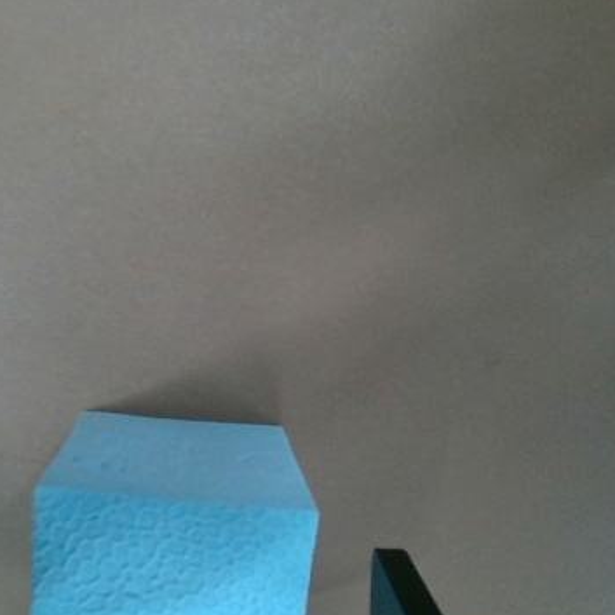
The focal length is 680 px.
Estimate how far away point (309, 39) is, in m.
0.183
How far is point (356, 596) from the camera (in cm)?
20.7
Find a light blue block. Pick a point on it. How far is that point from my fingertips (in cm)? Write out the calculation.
Where the fingertips would meet: at (175, 588), depth ≈ 16.4 cm
Light blue block: at (175, 527), depth ≈ 13.9 cm
Forward = object depth − fingertip depth = 13.9 − 16.4 = -2.5 cm
Right of the fingertips ≈ 0.1 cm
Down from the fingertips ≈ -2.2 cm
Total distance = √(forward² + right² + down²) = √((-2.5)² + 0.1² + (-2.2)²) = 3.3 cm
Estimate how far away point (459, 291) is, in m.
0.195
